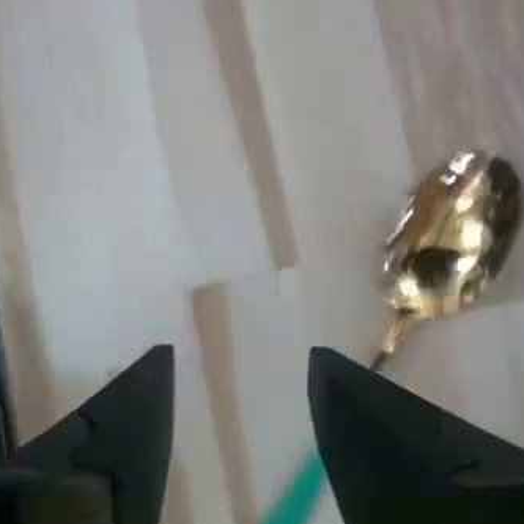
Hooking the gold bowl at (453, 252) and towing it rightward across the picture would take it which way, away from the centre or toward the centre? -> Away from the centre.
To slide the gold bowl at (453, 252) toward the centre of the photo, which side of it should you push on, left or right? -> Right.
